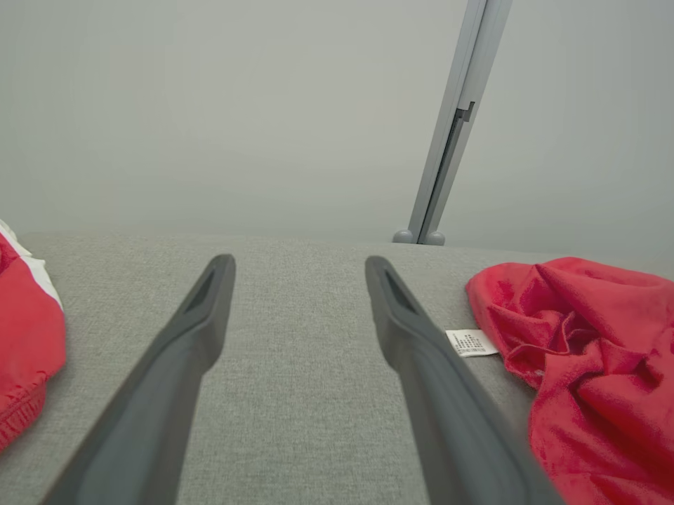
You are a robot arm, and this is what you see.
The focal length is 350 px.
By my estimate, point column 378, row 137 is 24.7 inches from the camera.
By my estimate, the garment @ column 621, row 365 is 8.8 inches from the camera.
By my estimate, point column 267, row 382 is 8.8 inches from the camera.
By my estimate, point column 102, row 155 is 23.3 inches from the camera.
By my estimate, point column 31, row 73 is 20.0 inches from the camera.
By my estimate, point column 95, row 361 is 8.6 inches from the camera.
From where the picture was taken, point column 163, row 285 is about 11.6 inches away.
The picture puts point column 235, row 413 at a depth of 8.0 inches.
